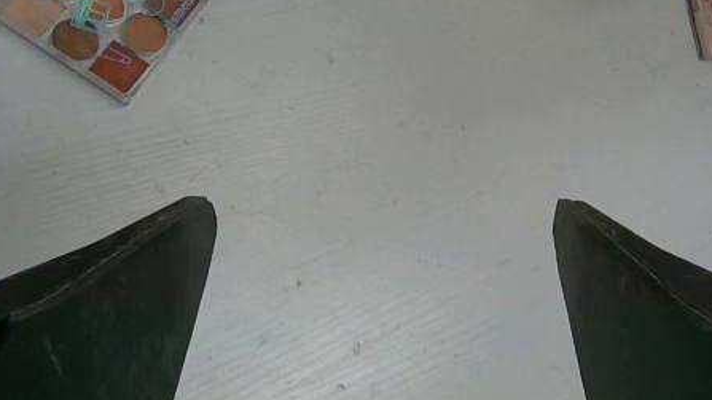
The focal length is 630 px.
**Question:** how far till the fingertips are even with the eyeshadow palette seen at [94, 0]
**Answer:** ~14.6cm

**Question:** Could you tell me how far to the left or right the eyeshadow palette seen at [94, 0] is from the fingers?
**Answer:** Left 13.6cm

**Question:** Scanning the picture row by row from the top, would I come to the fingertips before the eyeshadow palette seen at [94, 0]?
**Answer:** No

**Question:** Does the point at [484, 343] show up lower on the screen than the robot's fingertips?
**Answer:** Yes

